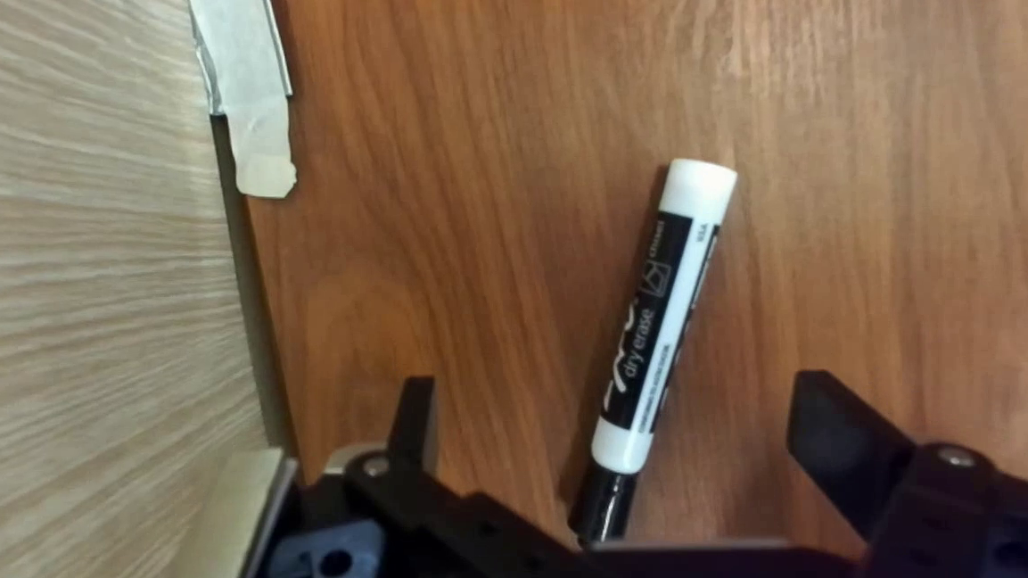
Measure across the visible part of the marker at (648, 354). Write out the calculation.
Actual size ≈ 1.6 cm
Edge pixels: (619, 345), (673, 362)
Apparent size = √((673 - 619)² + (362 - 345)²) = 57 px
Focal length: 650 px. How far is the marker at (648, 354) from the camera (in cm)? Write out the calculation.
Depth = focal length · actual size / apparent size = 650 · 1.6 / 57 = 18.2 cm
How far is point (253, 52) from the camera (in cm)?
21.6
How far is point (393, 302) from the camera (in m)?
0.22
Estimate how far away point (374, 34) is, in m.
0.21
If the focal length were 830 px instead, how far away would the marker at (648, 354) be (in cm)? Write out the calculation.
Depth = focal length · actual size / apparent size = 830 · 1.6 / 57 = 23.3 cm
